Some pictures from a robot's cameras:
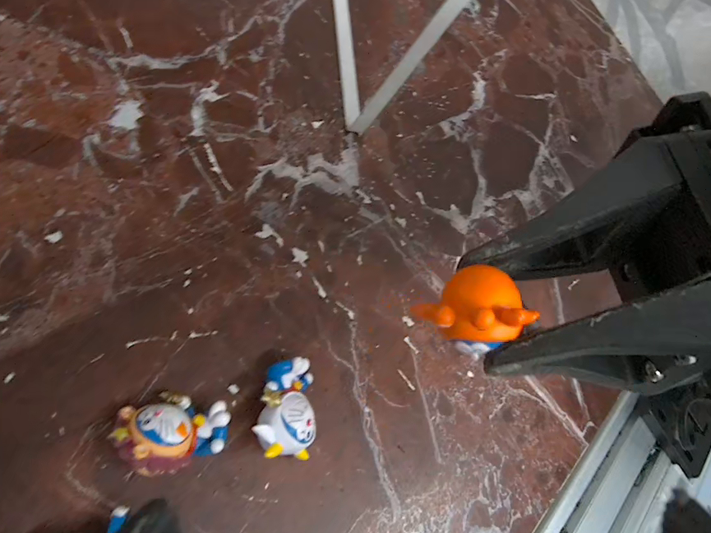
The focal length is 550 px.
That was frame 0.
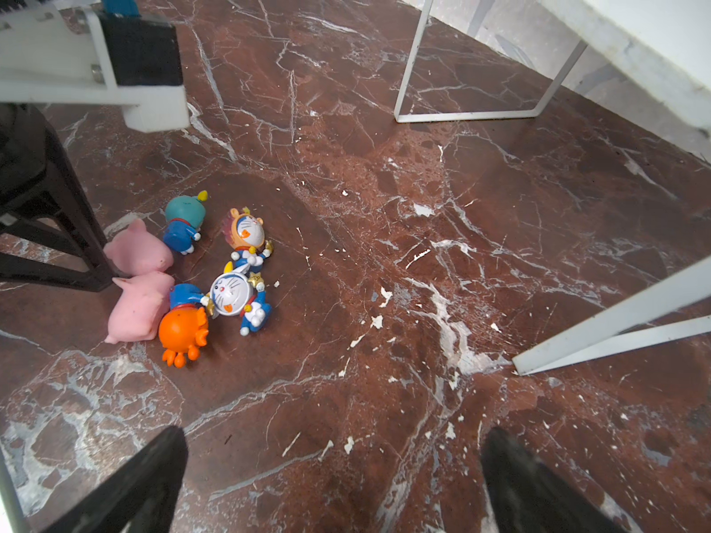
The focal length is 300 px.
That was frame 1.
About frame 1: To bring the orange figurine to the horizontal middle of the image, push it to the right.
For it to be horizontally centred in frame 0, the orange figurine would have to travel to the left.
